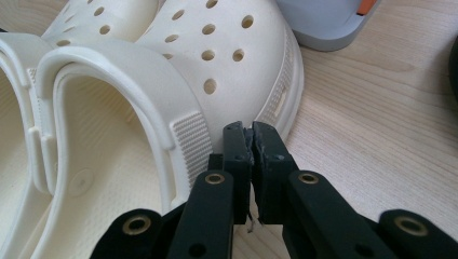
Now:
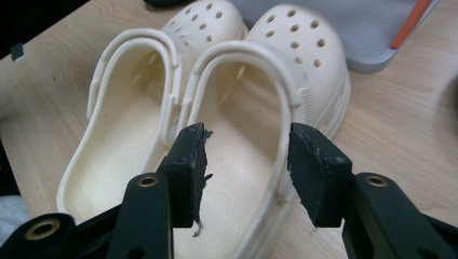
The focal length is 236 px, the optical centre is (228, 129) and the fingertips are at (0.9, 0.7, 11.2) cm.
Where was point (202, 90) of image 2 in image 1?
[61, 120]
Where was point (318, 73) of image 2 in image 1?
[235, 73]
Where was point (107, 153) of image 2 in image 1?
out of view
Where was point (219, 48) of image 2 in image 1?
[52, 60]
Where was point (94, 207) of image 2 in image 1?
out of view
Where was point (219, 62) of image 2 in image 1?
[66, 78]
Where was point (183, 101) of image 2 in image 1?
[42, 138]
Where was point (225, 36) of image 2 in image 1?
[127, 22]
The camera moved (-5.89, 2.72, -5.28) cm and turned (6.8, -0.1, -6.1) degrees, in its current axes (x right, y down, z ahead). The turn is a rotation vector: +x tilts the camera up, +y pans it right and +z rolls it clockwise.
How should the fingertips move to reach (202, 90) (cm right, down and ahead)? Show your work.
Same point in image 1: (61, 120)
Lens distortion: small
Without the rotation = (61, 120) rotated by (-6.8, 0.1, 6.1) degrees = (62, 130)
Disparity in x = 62 - 202 = -140 px
Pixels from centre = 62 - 228 = -166 px
Depth = (focal length * move right - pixels from centre * move ahead) / disparity = (236 * (-5.89) - (-166) * (-5.28)) / (-140) = (-1390.04 - 876.48) / (-140) = -2266.52 / (-140) = 16.2 cm
Right of the camera = (x - centre x) * depth / focal length = (202 - 228) * 16.2 / 236 = -1.8 cm
Down from the camera = (y - centre y) * depth / focal length = (90 - 129) * 16.2 / 236 = -2.7 cm
From the fingertips = (right, down, depth) - fingertips = (-1.8, -2.7, 16.2) - (0.9, 0.7, 11.2) = (-2.7, -3.4, 5.0) cm
Between the fingers? no
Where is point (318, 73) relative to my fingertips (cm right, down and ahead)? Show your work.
Same point in image 1: (235, 73)
Lens distortion: small
Without the rotation = (235, 73) rotated by (-6.8, 0.1, 6.1) degrees = (240, 103)
Disparity in x = 240 - 318 = -78 px
Pixels from centre = 240 - 228 = 12 px
Depth = (focal length * move right - pixels from centre * move ahead) / disparity = (236 * (-5.89) - 12 * (-5.28)) / (-78) = (-1390.04 - (-63.36)) / (-78) = -1326.68 / (-78) = 17.0 cm
Right of the camera = (x - centre x) * depth / focal length = (318 - 228) * 17.0 / 236 = 6.5 cm
Down from the camera = (y - centre y) * depth / focal length = (73 - 129) * 17.0 / 236 = -4.0 cm
From the fingertips = (right, down, depth) - fingertips = (6.5, -4.0, 17.0) - (0.9, 0.7, 11.2) = (5.6, -4.7, 5.8) cm
Between the fingers? no
